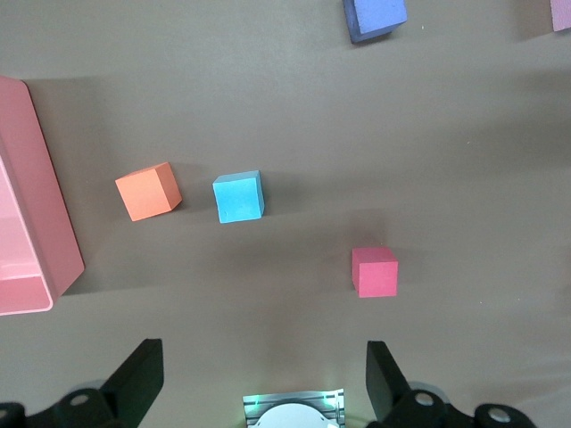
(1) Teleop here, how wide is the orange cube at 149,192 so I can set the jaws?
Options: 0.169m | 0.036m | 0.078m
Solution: 0.078m
